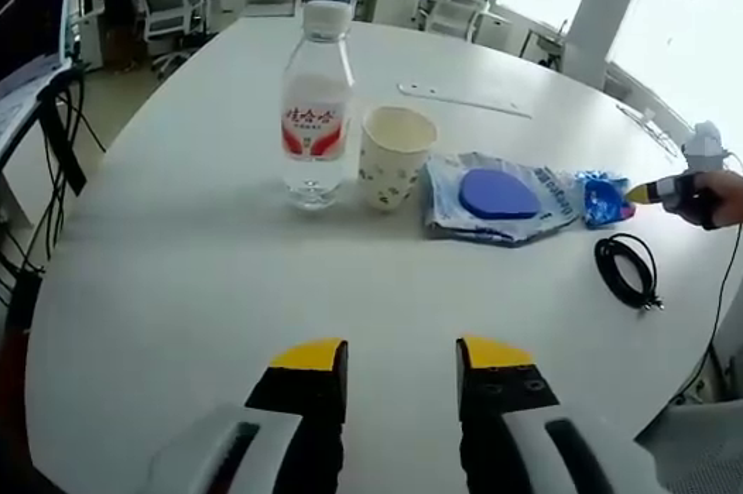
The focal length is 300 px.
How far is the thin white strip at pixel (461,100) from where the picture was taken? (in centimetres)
52 centimetres.
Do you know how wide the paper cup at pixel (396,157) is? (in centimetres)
5 centimetres.
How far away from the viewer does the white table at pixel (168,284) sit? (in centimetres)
17 centimetres.
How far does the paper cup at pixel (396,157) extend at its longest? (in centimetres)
10 centimetres.
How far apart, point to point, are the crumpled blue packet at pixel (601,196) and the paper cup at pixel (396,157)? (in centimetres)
30 centimetres.
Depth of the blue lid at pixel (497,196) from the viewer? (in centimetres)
32 centimetres.
